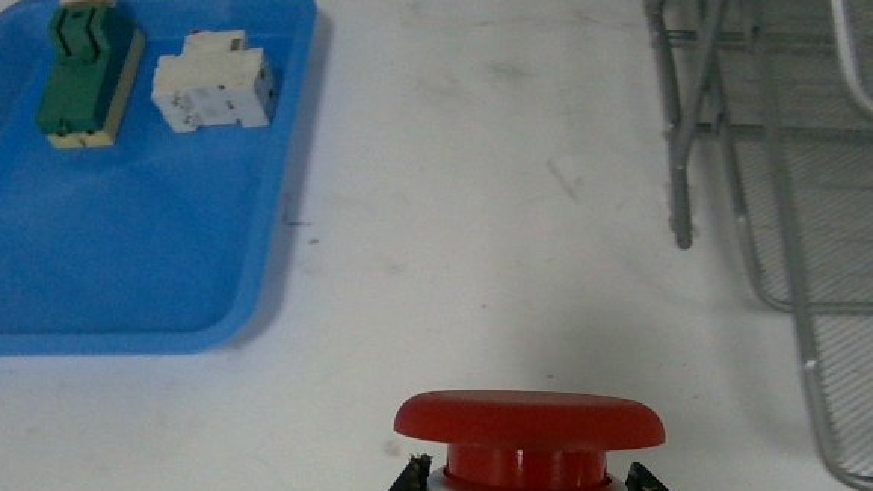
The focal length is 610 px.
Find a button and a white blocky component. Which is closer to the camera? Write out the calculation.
Button: pixel (529, 455), depth ≈ 8.2 cm
White blocky component: pixel (213, 83), depth ≈ 43.9 cm
Depths: 8.2 < 43.9
Closer to the camera: button
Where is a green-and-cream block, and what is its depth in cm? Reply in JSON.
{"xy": [85, 74], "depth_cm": 46.5}
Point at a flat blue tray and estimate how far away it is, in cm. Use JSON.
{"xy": [147, 253], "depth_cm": 42.2}
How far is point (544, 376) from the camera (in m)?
0.359
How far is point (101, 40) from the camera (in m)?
0.471
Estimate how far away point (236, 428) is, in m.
0.354
